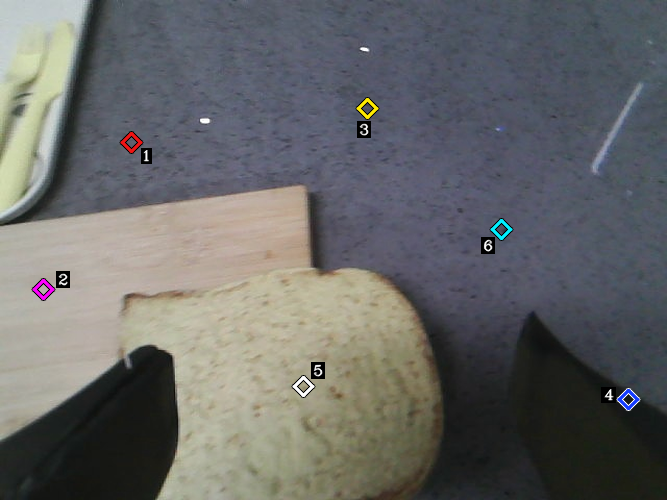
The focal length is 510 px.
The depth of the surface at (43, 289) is twenty-eight centimetres.
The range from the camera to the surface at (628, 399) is eight centimetres.
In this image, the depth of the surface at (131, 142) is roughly thirty-four centimetres.
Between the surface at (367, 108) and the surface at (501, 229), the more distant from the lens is the surface at (367, 108).
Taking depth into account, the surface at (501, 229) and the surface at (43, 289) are twenty-five centimetres apart.
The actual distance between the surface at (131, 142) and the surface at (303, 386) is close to twenty-one centimetres.
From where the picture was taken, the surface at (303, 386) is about twenty-three centimetres away.
